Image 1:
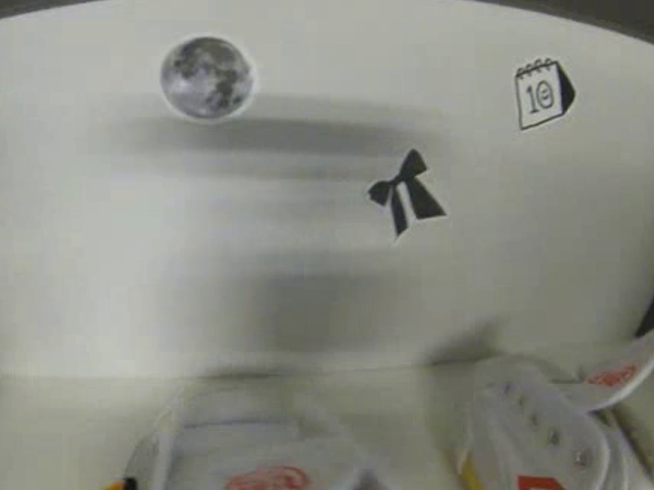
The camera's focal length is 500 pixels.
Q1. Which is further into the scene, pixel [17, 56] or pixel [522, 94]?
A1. pixel [522, 94]

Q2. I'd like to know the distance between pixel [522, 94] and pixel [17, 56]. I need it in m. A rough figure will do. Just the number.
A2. 0.24

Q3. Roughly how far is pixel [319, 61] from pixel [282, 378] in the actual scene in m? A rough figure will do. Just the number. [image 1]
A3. 0.20

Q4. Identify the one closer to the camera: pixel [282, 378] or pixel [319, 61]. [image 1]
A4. pixel [319, 61]

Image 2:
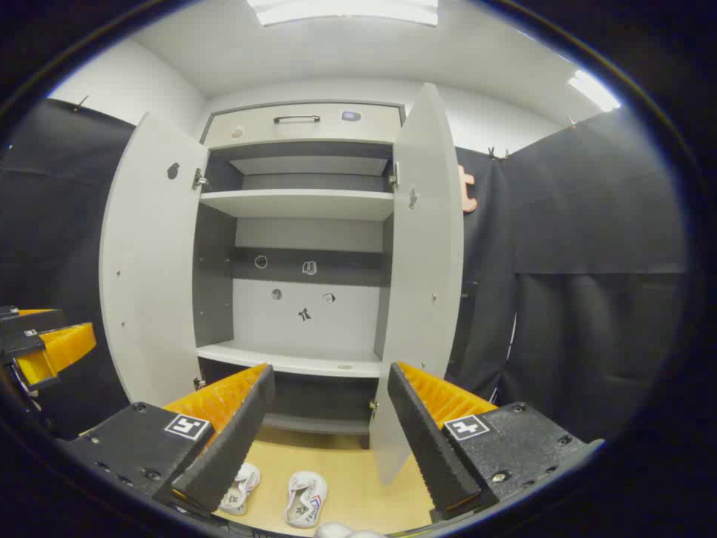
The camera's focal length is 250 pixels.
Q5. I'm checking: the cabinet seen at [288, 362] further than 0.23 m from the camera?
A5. Yes

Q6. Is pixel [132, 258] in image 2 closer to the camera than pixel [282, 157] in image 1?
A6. No

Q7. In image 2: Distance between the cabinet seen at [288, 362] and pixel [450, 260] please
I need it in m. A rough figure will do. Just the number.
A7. 0.46

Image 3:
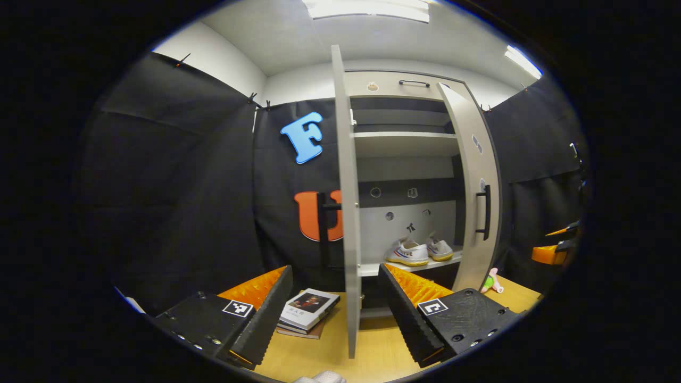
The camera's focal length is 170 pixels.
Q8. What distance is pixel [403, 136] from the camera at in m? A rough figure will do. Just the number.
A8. 0.44

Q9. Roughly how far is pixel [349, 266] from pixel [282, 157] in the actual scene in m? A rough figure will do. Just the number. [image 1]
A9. 0.08

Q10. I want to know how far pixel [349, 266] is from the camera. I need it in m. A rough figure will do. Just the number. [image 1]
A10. 0.26

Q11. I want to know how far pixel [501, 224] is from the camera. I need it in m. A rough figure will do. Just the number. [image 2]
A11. 1.07

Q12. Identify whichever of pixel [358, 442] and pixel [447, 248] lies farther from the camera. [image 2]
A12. pixel [358, 442]

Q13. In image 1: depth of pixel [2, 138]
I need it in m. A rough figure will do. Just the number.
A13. 0.18

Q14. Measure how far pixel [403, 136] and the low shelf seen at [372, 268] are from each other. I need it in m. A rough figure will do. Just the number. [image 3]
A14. 0.46

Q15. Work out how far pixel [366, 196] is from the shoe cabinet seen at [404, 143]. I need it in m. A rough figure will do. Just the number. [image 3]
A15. 0.29

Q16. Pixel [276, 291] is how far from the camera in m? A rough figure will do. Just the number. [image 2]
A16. 0.75

